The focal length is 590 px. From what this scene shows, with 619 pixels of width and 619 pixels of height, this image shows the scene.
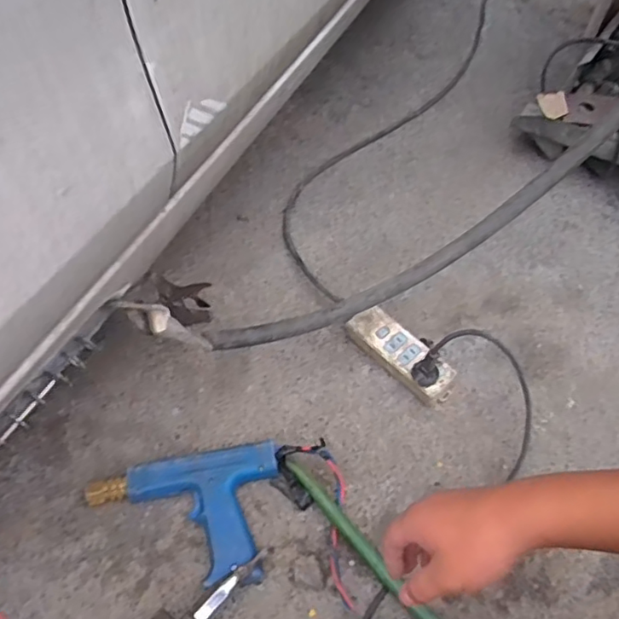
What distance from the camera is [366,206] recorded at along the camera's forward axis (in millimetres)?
965

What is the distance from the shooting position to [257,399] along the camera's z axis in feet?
2.493

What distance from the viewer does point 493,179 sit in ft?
3.322

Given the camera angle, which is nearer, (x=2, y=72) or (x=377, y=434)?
(x=2, y=72)

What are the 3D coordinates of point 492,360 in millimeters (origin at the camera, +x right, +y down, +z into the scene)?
(249, 69, 782)

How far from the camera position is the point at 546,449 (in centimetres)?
70.7

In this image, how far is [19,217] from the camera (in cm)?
37.9

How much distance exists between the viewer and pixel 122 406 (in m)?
0.756

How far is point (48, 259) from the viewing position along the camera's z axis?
1.348 ft

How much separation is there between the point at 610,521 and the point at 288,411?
0.447 metres

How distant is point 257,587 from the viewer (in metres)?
0.627

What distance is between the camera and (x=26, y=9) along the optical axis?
13.04 inches

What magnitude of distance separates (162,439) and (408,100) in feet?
2.570

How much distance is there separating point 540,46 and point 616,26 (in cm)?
20.9

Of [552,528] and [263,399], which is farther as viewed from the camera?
[263,399]

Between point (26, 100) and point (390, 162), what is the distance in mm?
756

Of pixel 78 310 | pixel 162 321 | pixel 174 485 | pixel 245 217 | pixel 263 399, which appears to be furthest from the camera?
pixel 245 217

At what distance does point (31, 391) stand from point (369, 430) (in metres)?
0.389

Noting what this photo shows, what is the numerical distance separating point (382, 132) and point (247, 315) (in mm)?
465

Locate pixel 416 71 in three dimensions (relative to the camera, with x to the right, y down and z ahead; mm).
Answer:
(218, -481, 1191)

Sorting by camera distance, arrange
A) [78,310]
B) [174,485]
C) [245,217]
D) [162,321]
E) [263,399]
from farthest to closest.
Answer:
1. [245,217]
2. [263,399]
3. [174,485]
4. [162,321]
5. [78,310]

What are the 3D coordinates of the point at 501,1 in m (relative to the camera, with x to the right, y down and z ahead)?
(0.451, -0.720, 1.372)

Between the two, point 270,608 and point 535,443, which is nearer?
point 270,608
